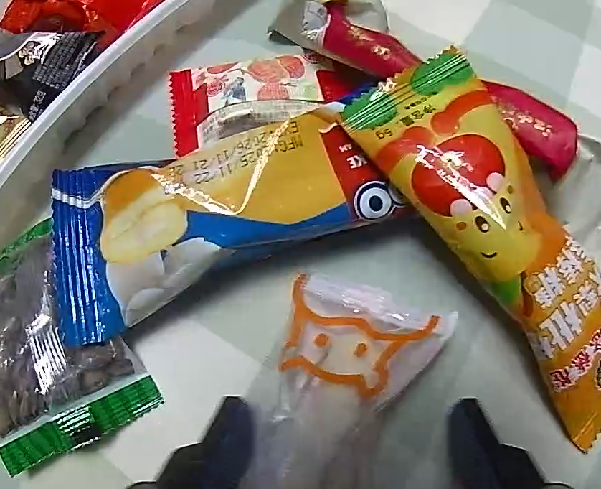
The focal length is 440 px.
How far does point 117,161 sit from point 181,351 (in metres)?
0.081

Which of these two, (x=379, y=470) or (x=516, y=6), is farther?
(x=516, y=6)

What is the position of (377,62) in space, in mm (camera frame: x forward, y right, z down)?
(135, 24, -60)

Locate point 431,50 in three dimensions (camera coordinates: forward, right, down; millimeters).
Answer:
(175, 55, -86)

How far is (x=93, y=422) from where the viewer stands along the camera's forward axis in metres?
0.115

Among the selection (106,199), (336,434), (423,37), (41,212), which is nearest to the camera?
(336,434)

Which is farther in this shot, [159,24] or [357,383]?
[159,24]

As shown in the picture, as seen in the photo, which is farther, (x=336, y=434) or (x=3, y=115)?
(x=3, y=115)

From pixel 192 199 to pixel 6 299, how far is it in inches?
2.97

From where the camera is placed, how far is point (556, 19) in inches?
7.28

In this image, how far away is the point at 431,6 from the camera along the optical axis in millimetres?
189

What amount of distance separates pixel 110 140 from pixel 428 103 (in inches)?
4.91

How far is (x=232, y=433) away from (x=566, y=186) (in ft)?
0.389

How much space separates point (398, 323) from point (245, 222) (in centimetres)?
4.8

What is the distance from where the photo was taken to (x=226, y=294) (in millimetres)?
136

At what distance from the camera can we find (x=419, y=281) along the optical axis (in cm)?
13.2

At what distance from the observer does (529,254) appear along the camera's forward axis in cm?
10.1

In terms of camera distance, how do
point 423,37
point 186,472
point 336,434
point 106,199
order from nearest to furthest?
1. point 186,472
2. point 336,434
3. point 106,199
4. point 423,37

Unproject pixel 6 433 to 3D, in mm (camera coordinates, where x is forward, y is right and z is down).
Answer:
(111, -98, 56)

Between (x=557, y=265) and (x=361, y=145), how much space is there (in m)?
0.061

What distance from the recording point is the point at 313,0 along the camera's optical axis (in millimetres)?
146

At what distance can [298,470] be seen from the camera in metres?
0.099

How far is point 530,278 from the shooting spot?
100 mm
